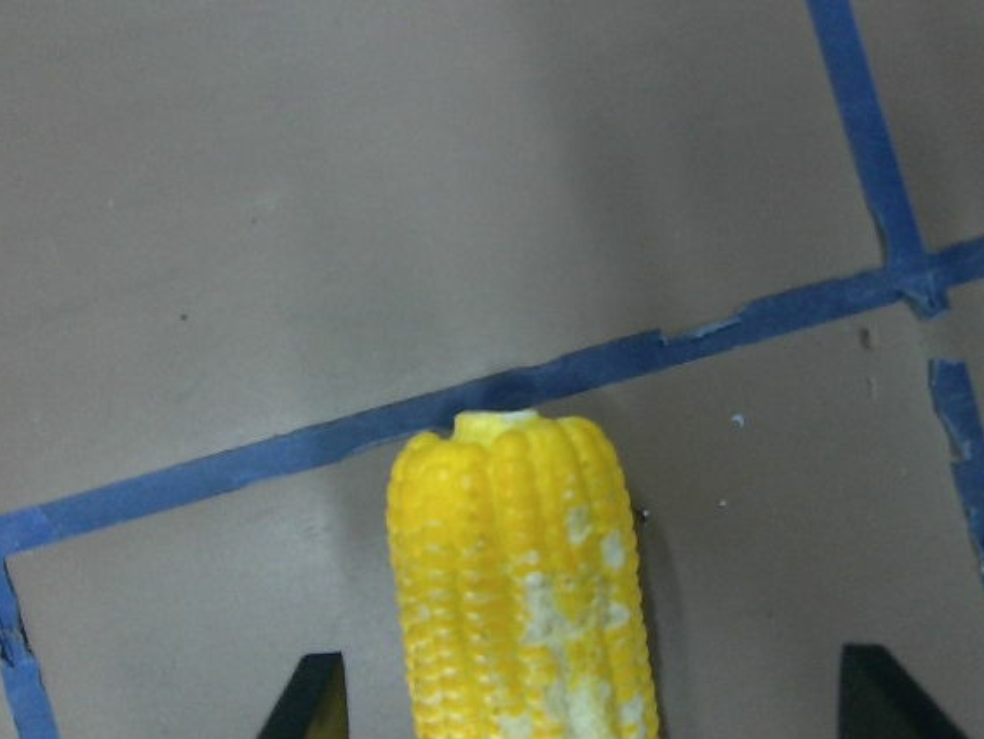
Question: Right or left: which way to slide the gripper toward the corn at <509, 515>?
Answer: left

